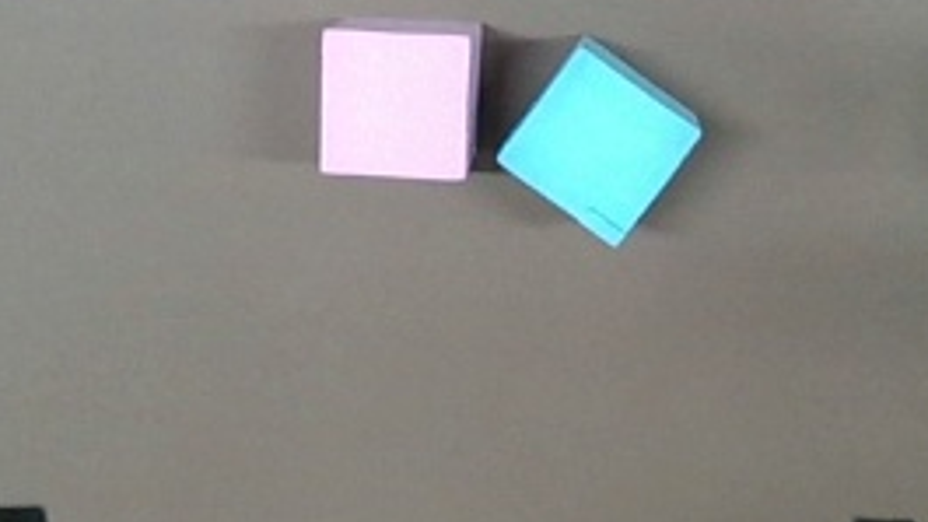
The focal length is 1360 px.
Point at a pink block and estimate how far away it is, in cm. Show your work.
Pixel: (397, 75)
Opposite edges: (398, 176), (403, 22)
Span in pixels = sqrt((403 - 398)**2 + (176 - 22)**2) = 154 px
Actual span ~ 6.3 cm
Depth = focal length * actual span / span in pixels = 1360 * 6.3 / 154 = 55.6 cm
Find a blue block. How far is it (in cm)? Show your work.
Pixel: (607, 138)
Opposite edges: (539, 96), (663, 188)
Span in pixels = sqrt((663 - 539)**2 + (188 - 96)**2) = 154 px
Actual span ~ 6.3 cm
Depth = focal length * actual span / span in pixels = 1360 * 6.3 / 154 = 55.6 cm
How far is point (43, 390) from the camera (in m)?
0.64
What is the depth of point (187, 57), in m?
0.61
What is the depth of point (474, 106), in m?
0.57
